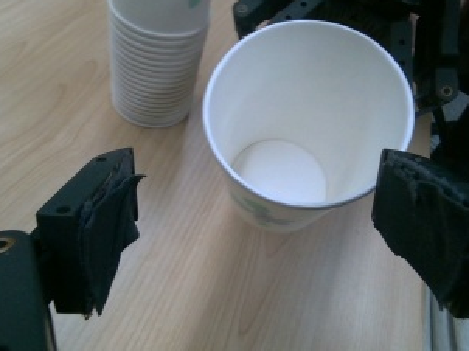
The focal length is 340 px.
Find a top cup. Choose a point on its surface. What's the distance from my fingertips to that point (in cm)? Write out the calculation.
Where the fingertips would meet: pixel (250, 187), depth: about 11.4 cm
Top cup: pixel (160, 5), depth: about 20.8 cm
Forward = object depth - fingertip depth = 20.8 - 11.4 = 9.4 cm
Right of the fingertips: about -4.8 cm
Down from the fingertips: about -10.6 cm
Total distance = sqrt(forward^2 + right^2 + down^2) = sqrt(9.4^2 + (-4.8)^2 + (-10.6)^2) = 15.0 cm
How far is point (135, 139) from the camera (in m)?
0.28
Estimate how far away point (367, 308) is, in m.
0.25
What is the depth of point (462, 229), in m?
0.07
